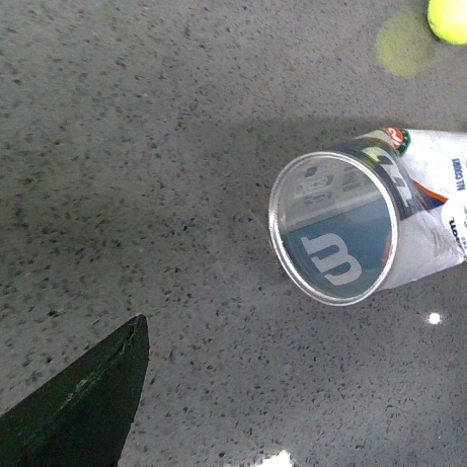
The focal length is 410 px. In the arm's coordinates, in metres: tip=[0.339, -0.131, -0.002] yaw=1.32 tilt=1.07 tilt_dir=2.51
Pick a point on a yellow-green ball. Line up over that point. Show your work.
Yellow-green ball: at (459, 20)
Going straight down, the gripper lands at: (163, 372)
Offset right in the image ≈ 0.225 m
Offset up in the image ≈ 0.338 m
Image right, in the arm's axes = (cos(yaw), sin(yaw)) = (cos(1.32), sin(1.32)) = (0.248, 0.969)
Image up, in the arm's axes = (-sin(yaw), cos(yaw)) = (-0.969, 0.248)
Move = offset right × image right + offset up × image up = 0.225 × (0.248, 0.969) + 0.338 × (-0.969, 0.248) = (-0.272, 0.302) m
Goal = tip + move = (0.339, -0.131) + (-0.272, 0.302) = (0.067, 0.171) m
Distance to move = √((-0.272)² + 0.302²) = 0.406 m
Lined up before the move (within 0.02 m)? 0.406 ≥ 0.02, so no
